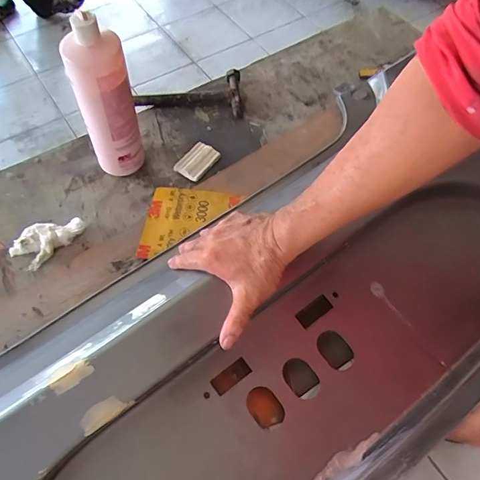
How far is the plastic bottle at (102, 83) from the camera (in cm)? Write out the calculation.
Endpoints: (78, 10), (130, 175)
True size ≈ 25.7 cm
Size in the image = √((130 - 78)² + (175 - 10)²) = 173 px
Focal length ≈ 420 px
Distance = focal length × true size / size in the image = 420 × 25.7 / 173 = 62.4 cm
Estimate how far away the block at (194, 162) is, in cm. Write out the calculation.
Endpoints: (211, 146), (182, 176)
True size ≈ 7.2 cm
Size in the image = √((211 - 182)² + (176 - 146)²) = 42 px
Distance = focal length × true size / size in the image = 420 × 7.2 / 42 = 72.0 cm
